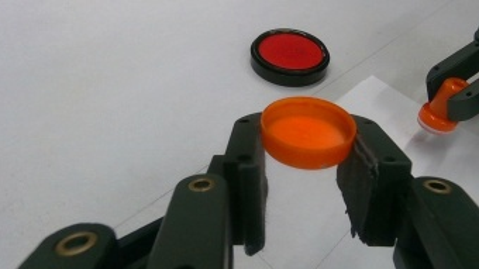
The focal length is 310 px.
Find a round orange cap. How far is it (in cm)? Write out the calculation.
Position in the image: (307, 134)
Edge pixels: (261, 133), (357, 133)
Size in the image = 357 - 261 = 96 px
Physical size ≈ 3.2 cm
Distance from the camera = focal length × physical size / size in the image = 310 × 3.2 / 96 = 10.3 cm
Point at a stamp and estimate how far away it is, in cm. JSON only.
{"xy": [440, 106], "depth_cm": 19.9}
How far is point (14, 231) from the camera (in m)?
0.16
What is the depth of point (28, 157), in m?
0.18
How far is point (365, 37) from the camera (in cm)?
31.6
